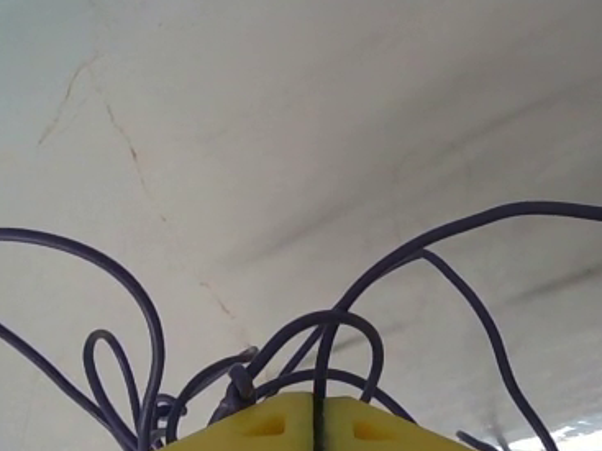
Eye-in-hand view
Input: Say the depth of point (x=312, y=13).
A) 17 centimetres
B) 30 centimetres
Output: A)
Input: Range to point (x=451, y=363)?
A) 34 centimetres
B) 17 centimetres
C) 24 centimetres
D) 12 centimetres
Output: B)
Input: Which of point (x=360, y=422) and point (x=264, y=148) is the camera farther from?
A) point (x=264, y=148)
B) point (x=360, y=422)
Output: A)
